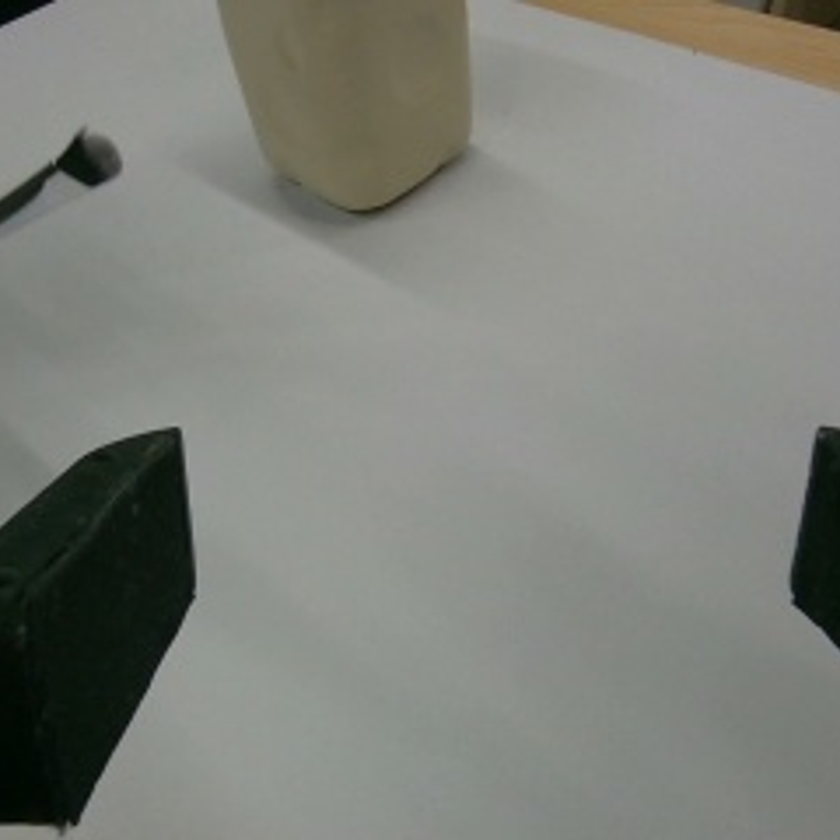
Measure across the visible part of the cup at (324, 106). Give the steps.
Actual span ≈ 9.6 cm
Opposite edges: (246, 106), (470, 106)
Span in pixels = 470 − 246 = 224 px
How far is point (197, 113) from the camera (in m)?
0.405
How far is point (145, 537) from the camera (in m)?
0.083
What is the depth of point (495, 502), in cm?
23.8
